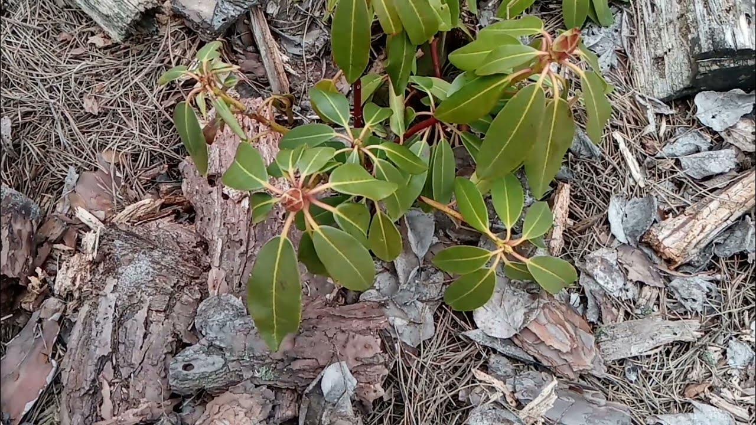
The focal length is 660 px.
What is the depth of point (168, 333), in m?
0.678
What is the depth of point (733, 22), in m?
0.750
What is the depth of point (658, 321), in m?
0.748
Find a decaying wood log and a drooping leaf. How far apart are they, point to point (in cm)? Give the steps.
Decaying wood log: at (296, 355), depth ~ 66.2 cm
Drooping leaf: at (275, 292), depth ~ 53.6 cm
Gap across the image ~ 7.9 cm
Depth gap = 66.2 - 53.6 = 12.6 cm
Straight-line distance = sqrt(gap across the image**2 + depth gap**2) = sqrt(7.9**2 + 12.6**2) = 14.9 cm
